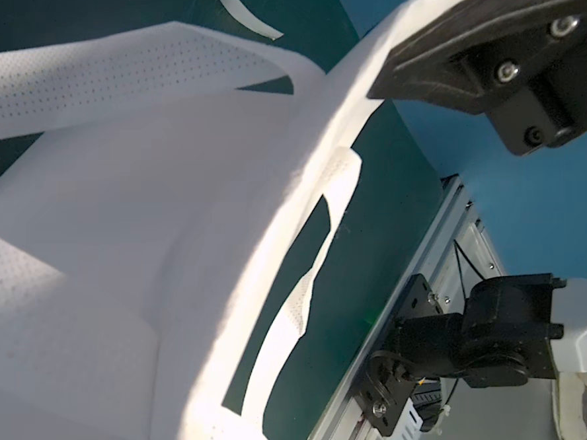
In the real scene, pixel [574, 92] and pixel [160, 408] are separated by 7.8 in, point to point.
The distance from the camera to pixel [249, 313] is 3.7 in.
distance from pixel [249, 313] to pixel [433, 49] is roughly 4.6 in
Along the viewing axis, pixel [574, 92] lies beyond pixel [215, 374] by 5.2 in.
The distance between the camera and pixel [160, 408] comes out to 3.2 in.
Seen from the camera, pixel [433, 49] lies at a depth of 6.9 in.
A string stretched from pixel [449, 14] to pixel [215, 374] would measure 5.6 in.
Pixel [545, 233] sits 29.8 in from the camera.
